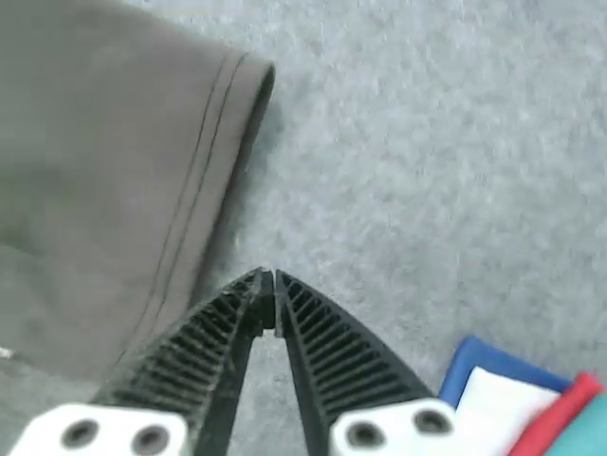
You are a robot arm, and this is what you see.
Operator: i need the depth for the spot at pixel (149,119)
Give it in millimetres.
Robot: 204 mm
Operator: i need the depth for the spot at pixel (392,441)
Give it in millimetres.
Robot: 71 mm
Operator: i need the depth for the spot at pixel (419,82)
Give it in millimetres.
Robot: 221 mm
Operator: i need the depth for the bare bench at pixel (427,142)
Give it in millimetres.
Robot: 222 mm
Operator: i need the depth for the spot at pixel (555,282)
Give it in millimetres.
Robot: 234 mm
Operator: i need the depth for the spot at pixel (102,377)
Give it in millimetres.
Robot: 208 mm
